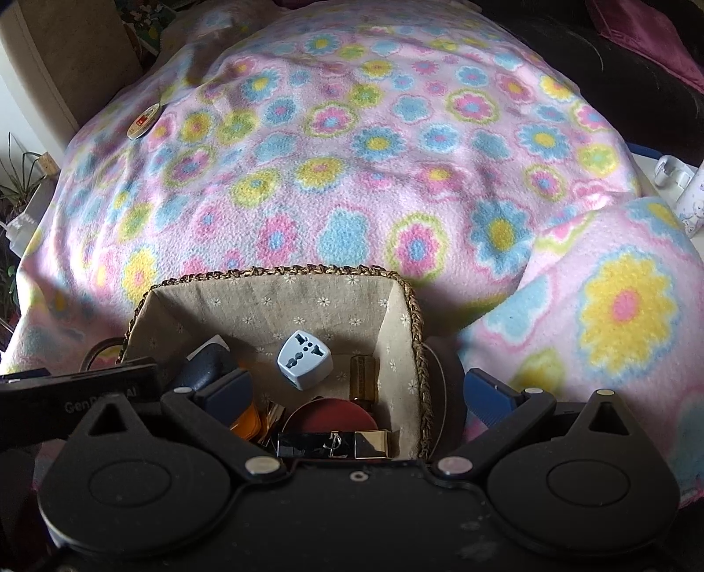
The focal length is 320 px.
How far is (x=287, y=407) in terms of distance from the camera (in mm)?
262

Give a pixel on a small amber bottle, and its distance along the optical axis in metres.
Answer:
(363, 379), 0.263 metres

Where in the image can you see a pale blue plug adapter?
(305, 359)

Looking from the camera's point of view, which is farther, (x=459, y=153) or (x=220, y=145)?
(x=220, y=145)

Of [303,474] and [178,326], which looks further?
[178,326]

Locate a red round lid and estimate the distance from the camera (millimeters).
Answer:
(330, 416), 226 millimeters

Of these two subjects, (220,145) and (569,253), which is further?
(220,145)

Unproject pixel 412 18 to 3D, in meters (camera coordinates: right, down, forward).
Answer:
(0.113, -0.592, 0.524)

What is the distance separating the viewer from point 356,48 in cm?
43.1

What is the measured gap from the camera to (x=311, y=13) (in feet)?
1.932

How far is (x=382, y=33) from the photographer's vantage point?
0.455 meters

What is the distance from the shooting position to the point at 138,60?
57.4 cm

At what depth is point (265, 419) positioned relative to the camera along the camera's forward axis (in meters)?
0.236

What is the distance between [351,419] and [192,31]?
0.947 meters

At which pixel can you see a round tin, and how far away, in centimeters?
(143,120), 38.4 centimeters

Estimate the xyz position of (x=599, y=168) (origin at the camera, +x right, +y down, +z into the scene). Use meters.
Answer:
(0.242, -0.124, 0.251)

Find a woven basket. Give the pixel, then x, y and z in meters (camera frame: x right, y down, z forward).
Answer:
(273, 274), at (-0.063, -0.012, 0.232)

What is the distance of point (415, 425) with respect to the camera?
0.581 ft

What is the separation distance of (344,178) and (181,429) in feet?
0.842

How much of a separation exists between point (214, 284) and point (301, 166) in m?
0.147

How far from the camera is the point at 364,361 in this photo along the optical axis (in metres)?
0.269

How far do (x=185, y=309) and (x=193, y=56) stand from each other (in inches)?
21.86

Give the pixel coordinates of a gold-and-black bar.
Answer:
(335, 443)
